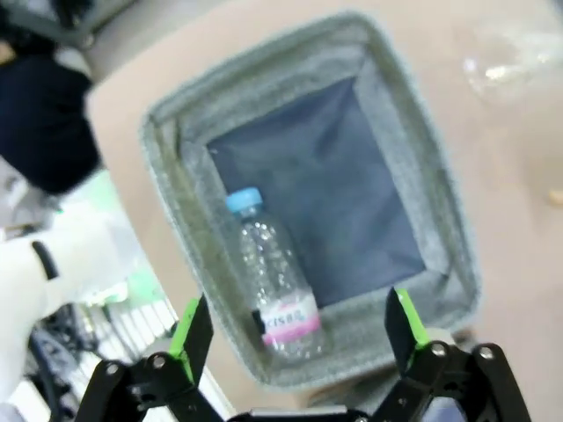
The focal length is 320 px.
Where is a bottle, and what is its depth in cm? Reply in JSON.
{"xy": [280, 292], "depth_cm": 28.1}
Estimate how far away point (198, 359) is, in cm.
11.4
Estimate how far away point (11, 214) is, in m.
1.265
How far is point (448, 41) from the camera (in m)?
0.275
